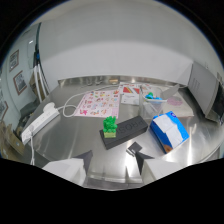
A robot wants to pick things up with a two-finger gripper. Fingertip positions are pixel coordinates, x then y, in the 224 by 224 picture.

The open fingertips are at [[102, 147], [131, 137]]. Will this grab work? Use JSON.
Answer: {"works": false, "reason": "misses"}

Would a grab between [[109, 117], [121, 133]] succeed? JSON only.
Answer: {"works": true}

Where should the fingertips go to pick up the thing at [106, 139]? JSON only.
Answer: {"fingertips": [[98, 127], [121, 121]]}

